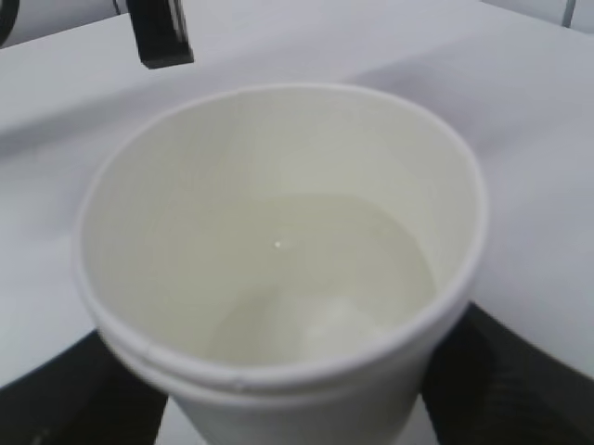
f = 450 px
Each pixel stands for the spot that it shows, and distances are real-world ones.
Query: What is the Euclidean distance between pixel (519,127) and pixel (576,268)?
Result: 123 millimetres
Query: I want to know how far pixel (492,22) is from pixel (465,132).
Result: 199 millimetres
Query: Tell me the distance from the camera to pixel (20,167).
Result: 354 millimetres
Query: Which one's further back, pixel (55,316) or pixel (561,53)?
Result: pixel (561,53)
